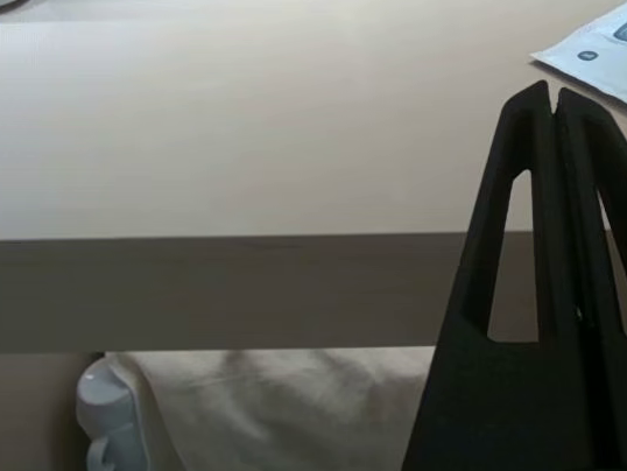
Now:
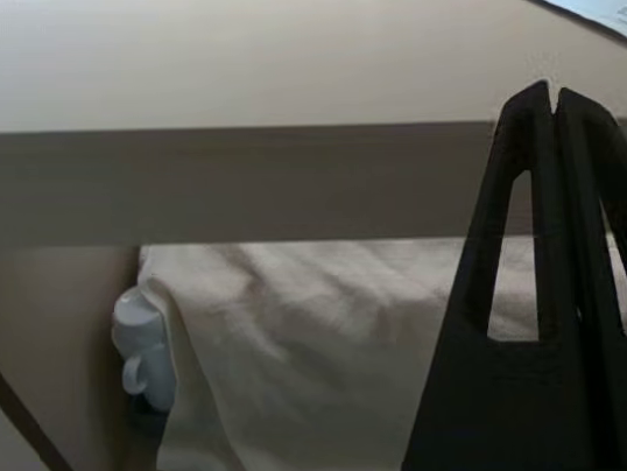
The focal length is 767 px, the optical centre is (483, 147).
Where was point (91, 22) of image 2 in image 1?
[37, 91]
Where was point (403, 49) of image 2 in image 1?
[394, 130]
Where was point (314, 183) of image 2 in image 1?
[288, 293]
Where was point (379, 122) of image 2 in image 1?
[364, 231]
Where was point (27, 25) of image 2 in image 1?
out of view
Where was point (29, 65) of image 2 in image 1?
out of view
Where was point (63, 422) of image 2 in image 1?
out of view
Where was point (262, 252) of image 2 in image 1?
hidden
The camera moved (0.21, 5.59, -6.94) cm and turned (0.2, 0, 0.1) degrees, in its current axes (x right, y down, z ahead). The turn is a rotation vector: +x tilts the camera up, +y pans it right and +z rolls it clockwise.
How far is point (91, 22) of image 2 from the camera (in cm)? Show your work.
Same point in image 1: (37, 91)
Lens distortion: small
Without the rotation = (37, 91) rotated by (-0.2, 0, -0.1) degrees = (37, 94)
Disparity in y = 94 - 22 = 72 px
Pixels from centre = 94 - 147 = -53 px
Depth = (focal length * move down - pixels from centre * move ahead) / disparity = (767 * 5.59 - (-53) * (-6.94)) / 72 = (4287.53 - 367.82) / 72 = 3919.71 / 72 = 54.4 cm
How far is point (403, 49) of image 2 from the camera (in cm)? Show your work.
Same point in image 1: (394, 130)
Lens distortion: small
Without the rotation = (394, 130) rotated by (-0.2, 0, -0.1) degrees = (394, 133)
Disparity in y = 133 - 49 = 84 px
Pixels from centre = 133 - 147 = -14 px
Depth = (focal length * move down - pixels from centre * move ahead) / disparity = (767 * 5.59 - (-14) * (-6.94)) / 84 = (4287.53 - 97.16) / 84 = 4190.37 / 84 = 49.9 cm
